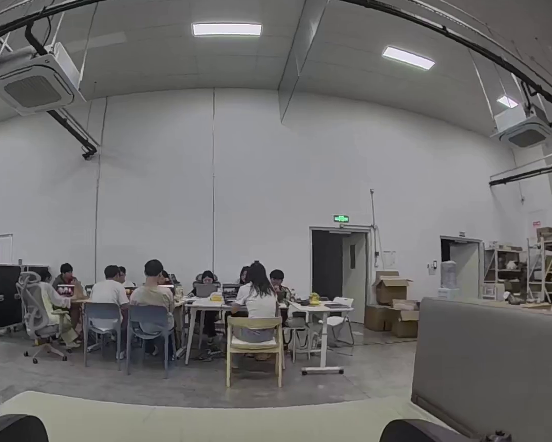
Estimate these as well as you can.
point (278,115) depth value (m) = 6.8
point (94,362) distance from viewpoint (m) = 2.8
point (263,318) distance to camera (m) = 2.7
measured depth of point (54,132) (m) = 5.7
